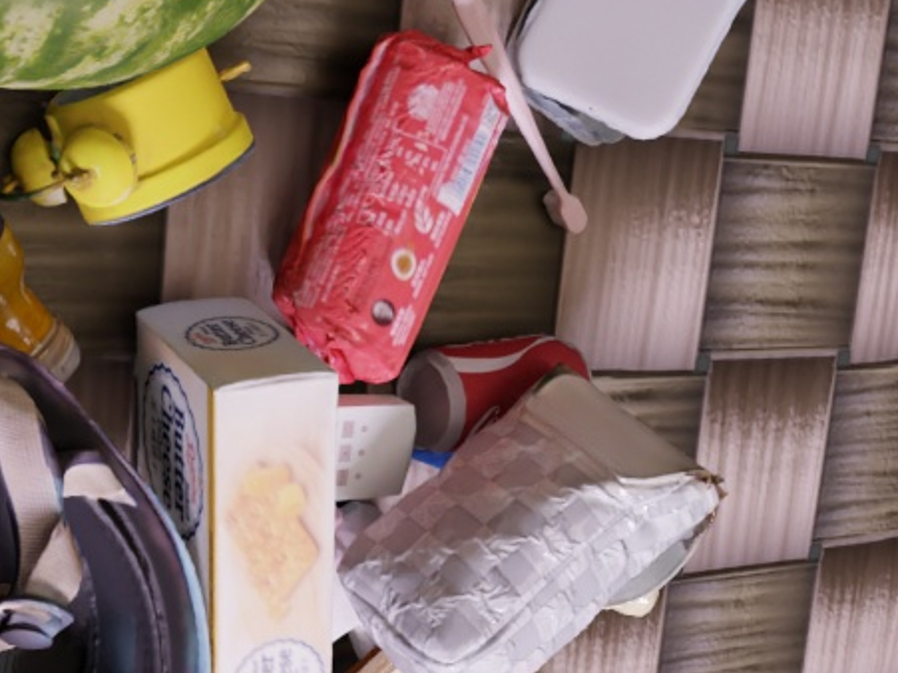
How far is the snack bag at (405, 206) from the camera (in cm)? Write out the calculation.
Opposite edges: (478, 51), (339, 379)
Actual span ≈ 17.0 cm
Span in pixels = √((478 - 339)² + (379 - 51)²) = 356 px
Focal length ≈ 1830 px
Depth = focal length · actual span / span in pixels = 1830 · 17.0 / 356 = 87.4 cm
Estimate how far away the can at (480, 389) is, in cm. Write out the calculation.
Opposite edges: (414, 452), (584, 359)
Actual span ≈ 10.1 cm
Span in pixels = √((584 - 414)² + (452 - 359)²) = 194 px
Depth = focal length · actual span / span in pixels = 1830 · 10.1 / 194 = 95.3 cm
